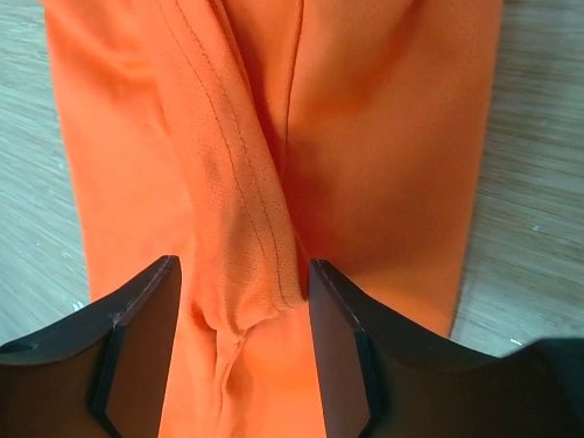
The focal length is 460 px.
| the orange cloth at (377, 105) L-R distance from jaws | 4 centimeters right |
| the orange cloth at (377, 105) depth (from camera) | 13 centimeters |
